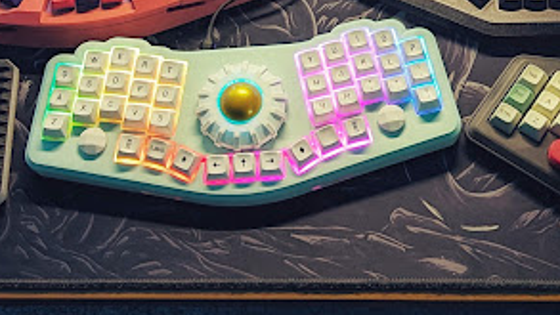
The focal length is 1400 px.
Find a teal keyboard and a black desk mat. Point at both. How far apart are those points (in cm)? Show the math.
Teal keyboard: pixel (241, 113), depth ≈ 84.3 cm
Black desk mat: pixel (344, 216), depth ≈ 84.0 cm
Difference in the image plane ≈ 8.7 cm
Depth difference = 84.3 − 84.0 = 0.3 cm
Distance = √(difference in the image plane² + depth difference²) = √(8.7² + 0.3²) = 8.7 cm
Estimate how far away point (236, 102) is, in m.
0.843
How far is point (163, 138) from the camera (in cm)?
85.1
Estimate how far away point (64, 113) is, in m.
0.855
